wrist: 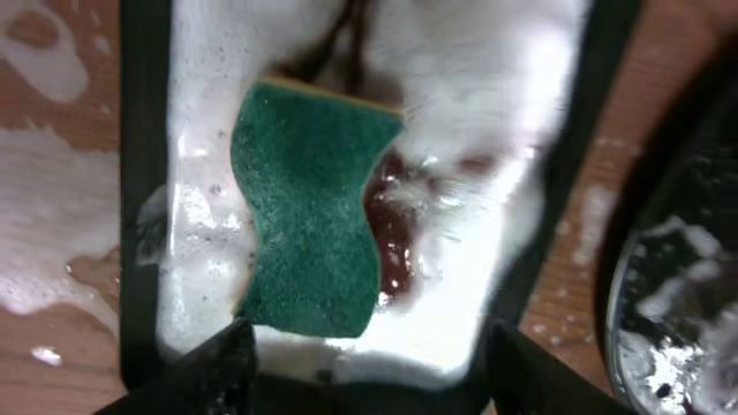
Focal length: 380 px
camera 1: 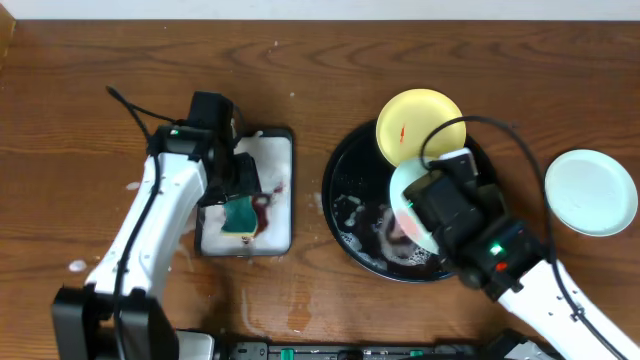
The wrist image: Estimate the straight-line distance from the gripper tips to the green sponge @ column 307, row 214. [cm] about 8.6 centimetres
